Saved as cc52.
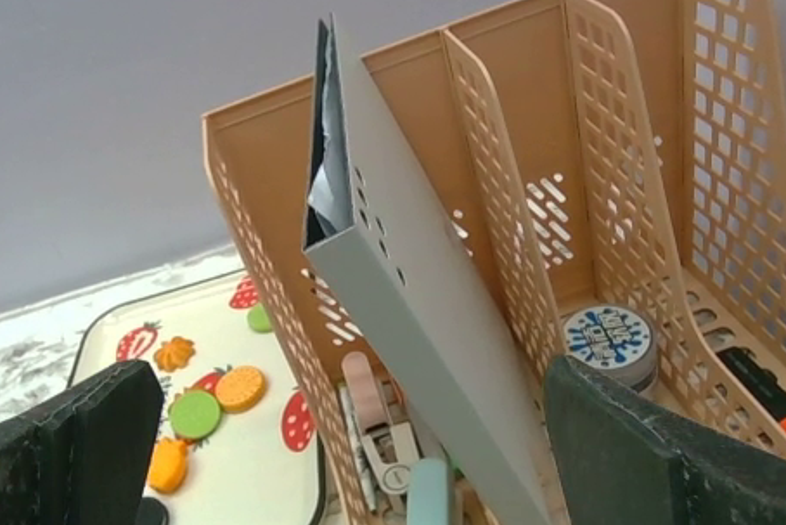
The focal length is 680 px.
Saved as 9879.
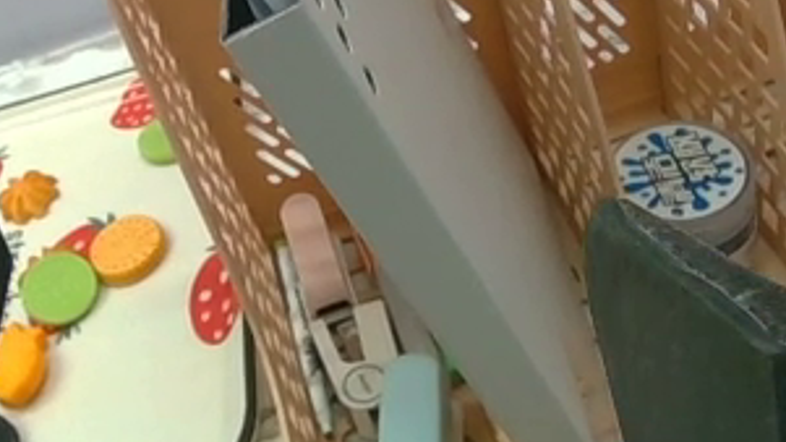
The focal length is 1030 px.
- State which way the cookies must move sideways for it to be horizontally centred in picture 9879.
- right
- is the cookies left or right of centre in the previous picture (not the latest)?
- left
